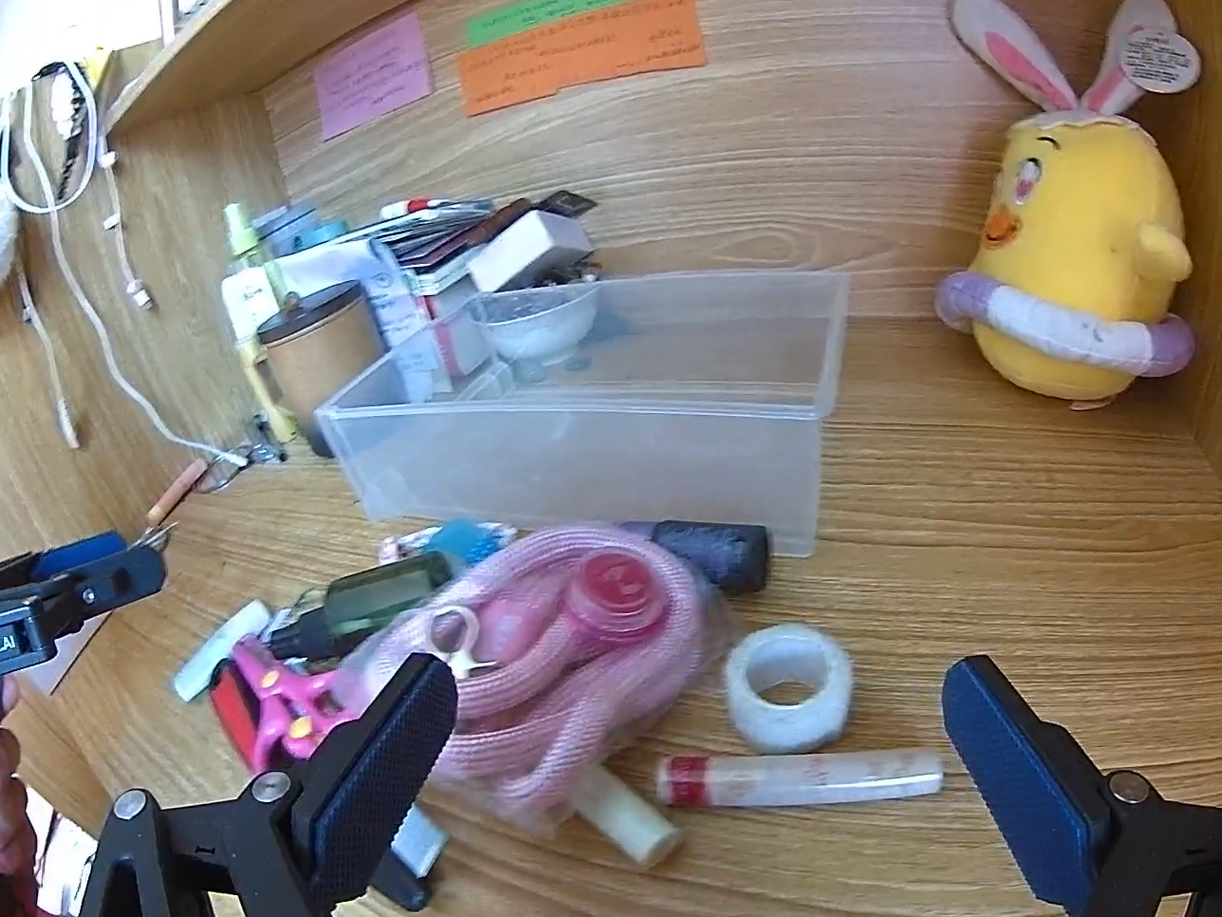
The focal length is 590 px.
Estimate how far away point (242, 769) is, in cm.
17.7
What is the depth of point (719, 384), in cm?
37.1
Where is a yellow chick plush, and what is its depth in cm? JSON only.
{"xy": [1064, 295], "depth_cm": 23.7}
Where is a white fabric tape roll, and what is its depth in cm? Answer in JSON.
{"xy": [789, 650], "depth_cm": 18.1}
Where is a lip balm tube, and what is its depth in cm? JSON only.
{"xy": [842, 775], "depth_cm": 15.0}
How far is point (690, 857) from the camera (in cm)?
14.9
